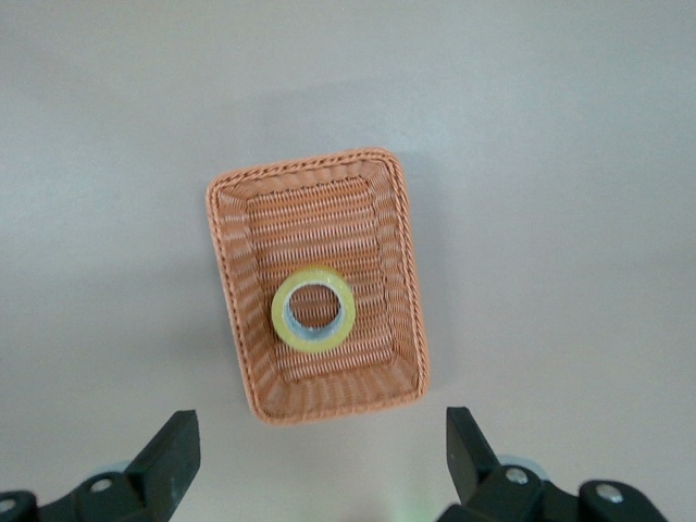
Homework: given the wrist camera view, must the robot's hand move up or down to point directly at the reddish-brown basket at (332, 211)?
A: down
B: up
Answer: B
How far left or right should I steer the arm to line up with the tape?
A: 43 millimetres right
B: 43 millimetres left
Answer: B
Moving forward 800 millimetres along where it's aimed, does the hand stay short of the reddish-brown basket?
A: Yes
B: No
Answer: B
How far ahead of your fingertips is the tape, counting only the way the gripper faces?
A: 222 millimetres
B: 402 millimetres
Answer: B
